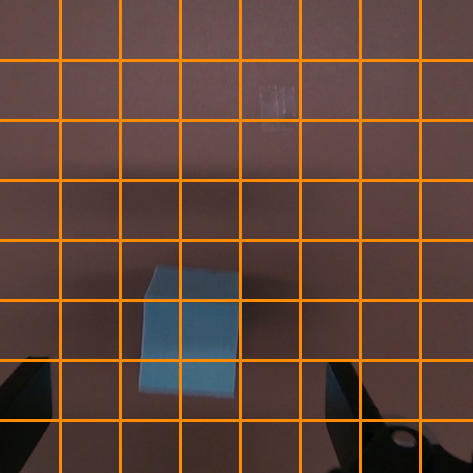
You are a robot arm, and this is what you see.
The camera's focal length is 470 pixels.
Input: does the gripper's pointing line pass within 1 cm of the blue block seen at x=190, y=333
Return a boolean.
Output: false
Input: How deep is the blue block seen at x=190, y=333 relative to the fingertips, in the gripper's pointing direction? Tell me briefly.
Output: Around 10.7 cm to go.
